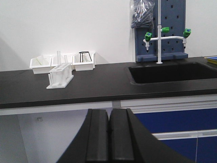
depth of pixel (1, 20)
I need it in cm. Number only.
138.1

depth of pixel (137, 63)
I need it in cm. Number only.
136.2

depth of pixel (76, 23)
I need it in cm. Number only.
138.5

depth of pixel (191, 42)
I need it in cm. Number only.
142.0

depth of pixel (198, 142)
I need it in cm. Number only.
81.0

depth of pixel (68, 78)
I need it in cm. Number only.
101.1

